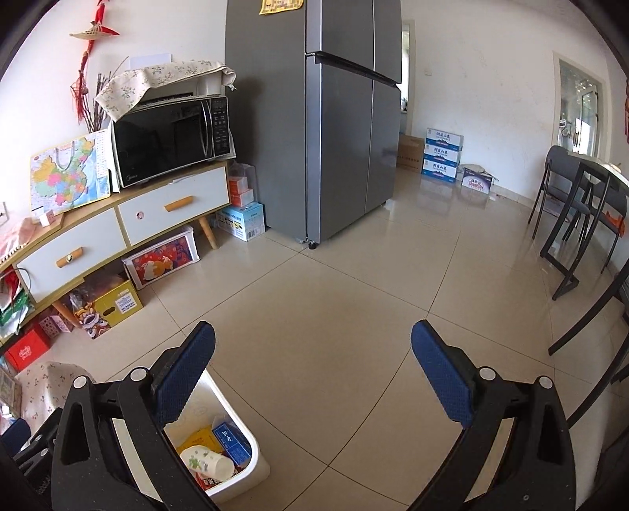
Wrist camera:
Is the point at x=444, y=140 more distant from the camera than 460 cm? no
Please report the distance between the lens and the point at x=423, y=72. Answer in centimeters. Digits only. 209.8
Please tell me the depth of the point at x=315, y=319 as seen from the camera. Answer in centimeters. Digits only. 76.2
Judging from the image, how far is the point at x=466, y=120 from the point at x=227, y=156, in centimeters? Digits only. 269.9
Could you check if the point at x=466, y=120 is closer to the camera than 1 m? no
